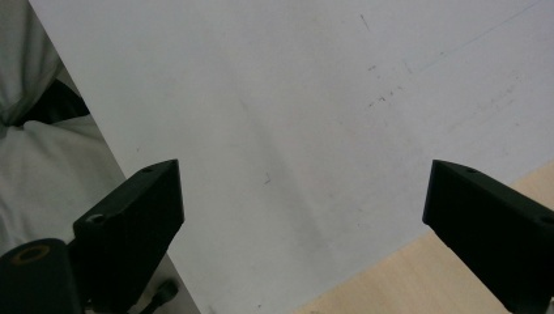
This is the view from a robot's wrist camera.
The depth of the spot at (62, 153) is 34 centimetres.
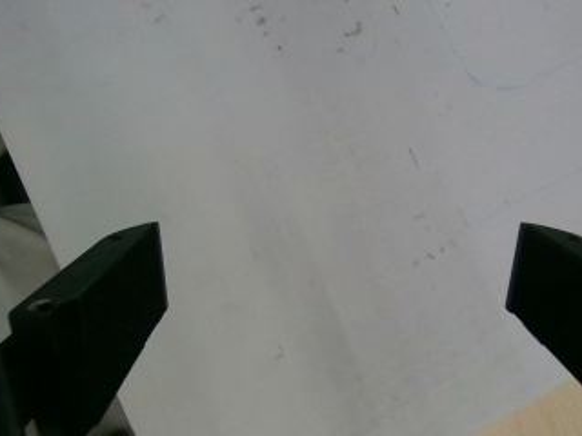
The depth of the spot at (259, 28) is 27 centimetres.
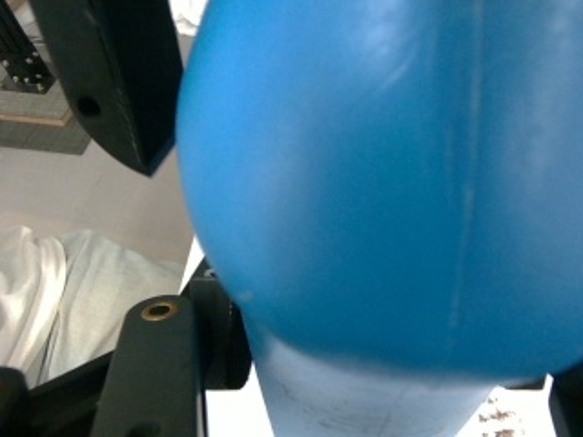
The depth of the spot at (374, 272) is 5 centimetres.
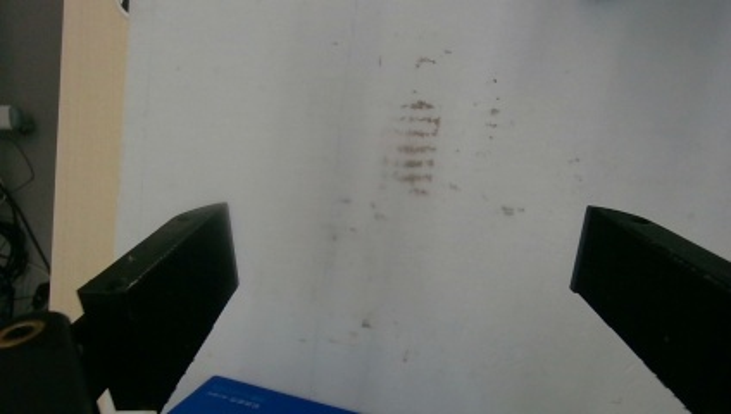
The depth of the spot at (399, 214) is 30 centimetres.
